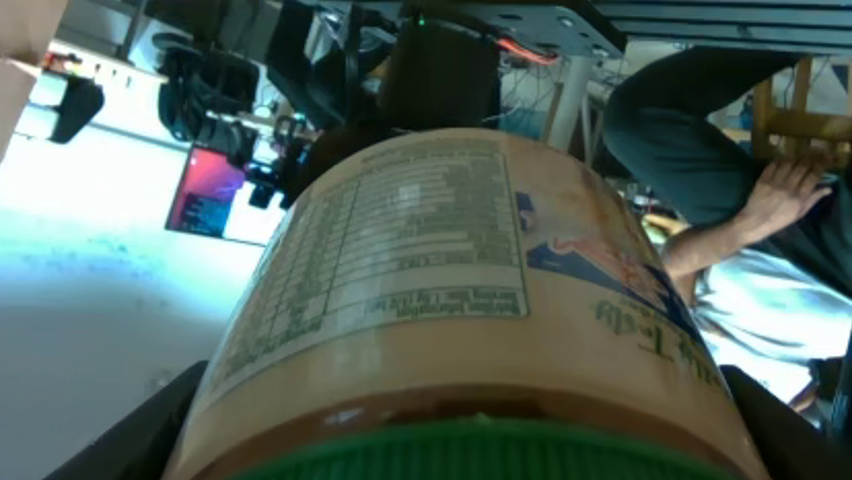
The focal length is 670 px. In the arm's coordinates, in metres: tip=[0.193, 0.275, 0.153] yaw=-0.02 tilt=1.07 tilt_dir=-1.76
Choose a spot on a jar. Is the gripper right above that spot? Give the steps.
Jar: at (447, 270)
Spot straight below the gripper: (546, 187)
Offset right in the picture ≈ -0.009 m
Offset up in the picture ≈ 0.021 m (measured in the arm's xy plane; from this camera angle, the point appears below the landing spot)
Picture right, in the arm's axes = (cos(yaw), sin(yaw)) = (cos(-0.02), sin(-0.02)) = (1.000, -0.020)
Picture up, in the arm's axes = (-sin(yaw), cos(yaw)) = (0.020, 1.000)
Move = offset right × picture right + offset up × picture up = -0.009 × (1.000, -0.020) + 0.021 × (0.020, 1.000) = (-0.009, 0.021) m
New position = tip + move = (0.193, 0.275) + (-0.009, 0.021) = (0.184, 0.296) m
Distance to move = √((-0.009)² + 0.021²) = 0.023 m
Lined up (within 0.02 m)? 0.023 ≥ 0.02, so no
